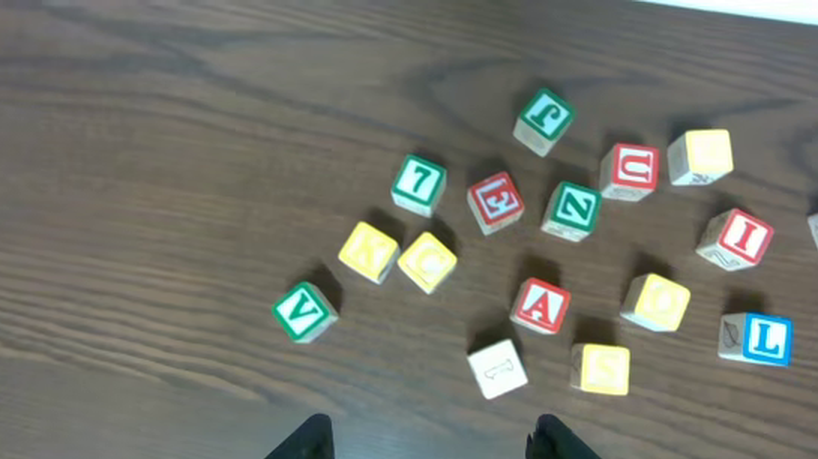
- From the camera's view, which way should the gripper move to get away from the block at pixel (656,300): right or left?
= left
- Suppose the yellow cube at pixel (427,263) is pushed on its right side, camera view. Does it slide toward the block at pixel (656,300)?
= no
